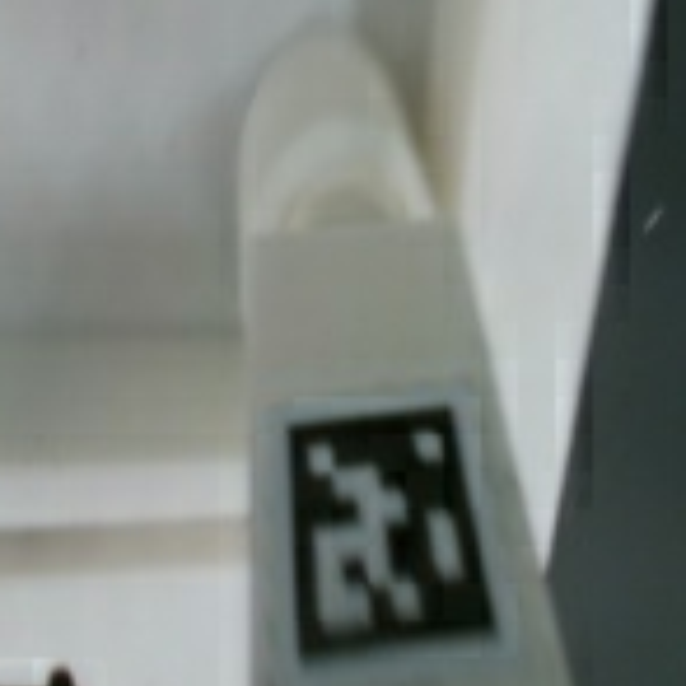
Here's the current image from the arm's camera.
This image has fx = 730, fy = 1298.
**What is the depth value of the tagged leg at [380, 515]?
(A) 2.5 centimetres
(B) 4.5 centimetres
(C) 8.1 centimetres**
C

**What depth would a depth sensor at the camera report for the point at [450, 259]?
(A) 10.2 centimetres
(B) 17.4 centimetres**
A

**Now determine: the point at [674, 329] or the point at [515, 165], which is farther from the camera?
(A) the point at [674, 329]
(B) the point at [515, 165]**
A

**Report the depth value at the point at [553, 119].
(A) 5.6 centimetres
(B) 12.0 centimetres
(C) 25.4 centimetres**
B

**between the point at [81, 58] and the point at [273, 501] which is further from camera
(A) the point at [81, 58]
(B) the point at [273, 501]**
A

